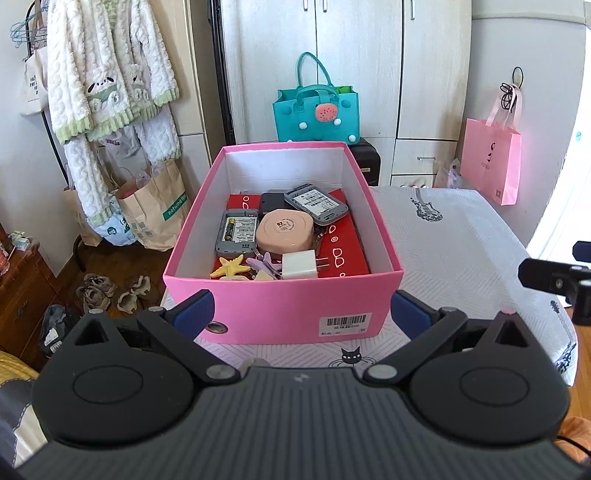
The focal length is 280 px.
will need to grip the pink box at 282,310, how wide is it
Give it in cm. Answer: The pink box at 282,310: about 21.0 cm.
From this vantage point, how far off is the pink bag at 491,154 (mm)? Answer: Its depth is about 829 mm.
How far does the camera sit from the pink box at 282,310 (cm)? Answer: It's roughly 23.3 cm from the lens.
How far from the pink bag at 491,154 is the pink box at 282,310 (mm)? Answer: 1015 mm
